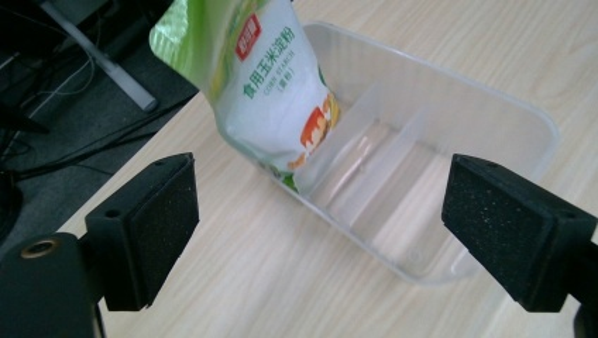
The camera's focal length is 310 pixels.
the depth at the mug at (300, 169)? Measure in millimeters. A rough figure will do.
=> I can't find the mug in this picture.
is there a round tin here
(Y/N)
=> N
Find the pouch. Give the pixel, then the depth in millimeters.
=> (264, 85), 241 mm
